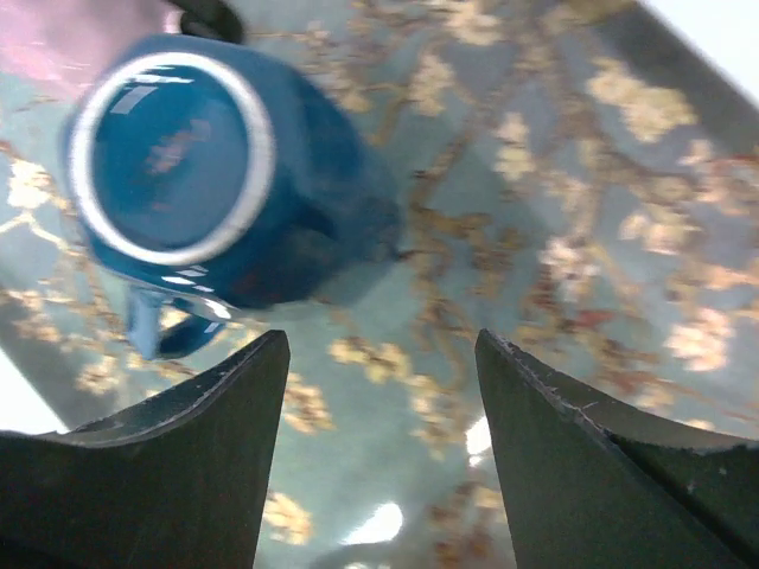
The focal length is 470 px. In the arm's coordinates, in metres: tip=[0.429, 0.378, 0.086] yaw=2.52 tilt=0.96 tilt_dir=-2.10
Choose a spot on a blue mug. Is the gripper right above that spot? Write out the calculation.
Blue mug: at (228, 190)
Spot straight below the gripper: (399, 333)
Gap right in the picture ≈ -0.024 m
Gap up in the picture ≈ 0.034 m
Picture right, in the arm's axes = (cos(yaw), sin(yaw)) = (cos(2.52), sin(2.52)) = (-0.813, 0.582)
Picture up, in the arm's axes = (-sin(yaw), cos(yaw)) = (-0.582, -0.813)
Move = gap right × picture right + gap up × picture up = -0.024 × (-0.813, 0.582) + 0.034 × (-0.582, -0.813) = (0.000, -0.042) m
Goal = tip + move = (0.429, 0.378) + (0.000, -0.042) = (0.429, 0.336) m
Distance to move = √(0.000² + (-0.042)²) = 0.042 m
Lined up (within 0.02 m)? 0.042 ≥ 0.02, so no
